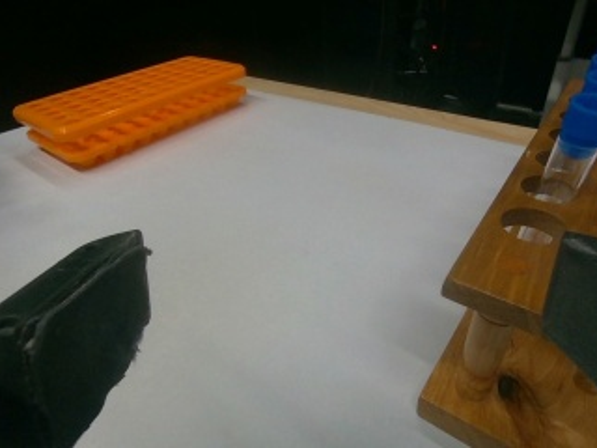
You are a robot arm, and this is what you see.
**Which is the far one, the point at (355, 234) or the point at (560, 81)?**
I think the point at (560, 81).

**Not the pixel distance, the real one: how far is the point at (474, 112) from the point at (560, 81)?**
~37.6 cm

**For this image, determine the depth of the point at (465, 27).**
I'd say 176.4 cm.

**Which sits closer to the camera, the point at (127, 381) or the point at (305, 232), in this frame?**
It's the point at (127, 381).

**Of the point at (474, 112) and the point at (321, 295), which has the smaller depth?**
The point at (321, 295) sits closer.

**Tell me the distance between the point at (127, 381) and the point at (465, 27).**
About 200.0 cm.

